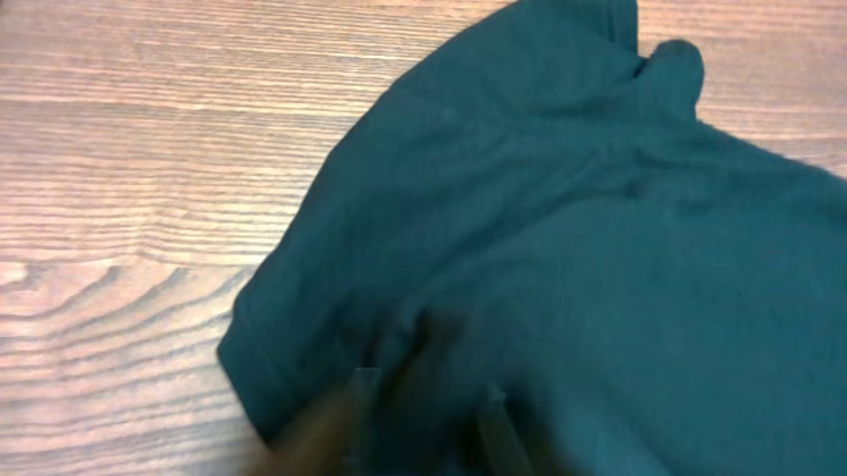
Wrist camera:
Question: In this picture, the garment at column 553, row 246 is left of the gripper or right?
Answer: Right.

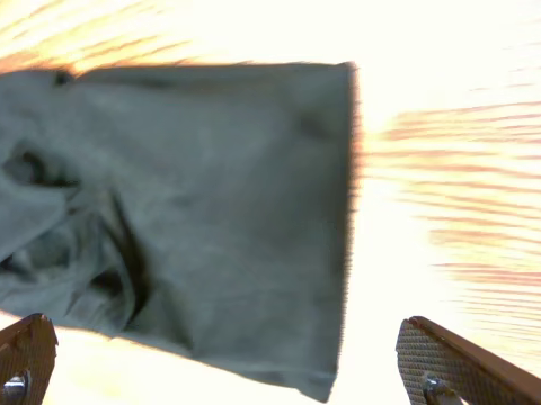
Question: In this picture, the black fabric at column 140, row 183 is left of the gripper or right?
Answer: Left.

